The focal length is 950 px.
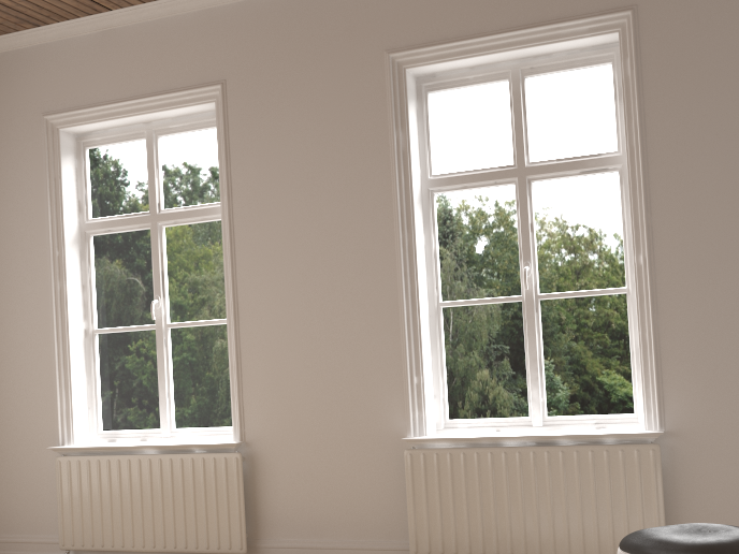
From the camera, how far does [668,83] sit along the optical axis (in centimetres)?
433

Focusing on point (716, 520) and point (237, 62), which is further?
point (237, 62)

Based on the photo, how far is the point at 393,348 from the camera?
15.6ft

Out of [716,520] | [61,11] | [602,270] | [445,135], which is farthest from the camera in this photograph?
[61,11]

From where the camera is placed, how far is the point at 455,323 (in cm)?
486

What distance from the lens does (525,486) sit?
14.4ft

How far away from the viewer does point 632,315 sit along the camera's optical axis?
4.50m

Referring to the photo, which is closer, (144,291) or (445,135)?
(445,135)

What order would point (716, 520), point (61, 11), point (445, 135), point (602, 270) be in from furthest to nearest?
1. point (61, 11)
2. point (445, 135)
3. point (602, 270)
4. point (716, 520)

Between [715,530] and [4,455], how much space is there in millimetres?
4195

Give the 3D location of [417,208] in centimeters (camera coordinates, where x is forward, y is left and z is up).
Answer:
(484, -24, 34)

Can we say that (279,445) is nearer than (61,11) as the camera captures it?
Yes

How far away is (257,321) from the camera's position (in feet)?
16.6

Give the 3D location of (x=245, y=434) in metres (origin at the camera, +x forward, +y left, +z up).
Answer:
(5.06, 0.66, -0.84)

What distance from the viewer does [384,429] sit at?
4.76 meters

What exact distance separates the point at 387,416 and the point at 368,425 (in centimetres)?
11

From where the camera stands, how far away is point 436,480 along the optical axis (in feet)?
14.9

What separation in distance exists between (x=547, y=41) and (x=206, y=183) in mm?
2074

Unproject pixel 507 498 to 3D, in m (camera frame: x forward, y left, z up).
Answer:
(4.41, -0.65, -1.04)

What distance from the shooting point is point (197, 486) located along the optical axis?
200 inches

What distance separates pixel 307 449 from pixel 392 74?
196cm

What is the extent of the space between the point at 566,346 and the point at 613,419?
419mm

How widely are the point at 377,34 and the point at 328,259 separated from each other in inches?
45.7
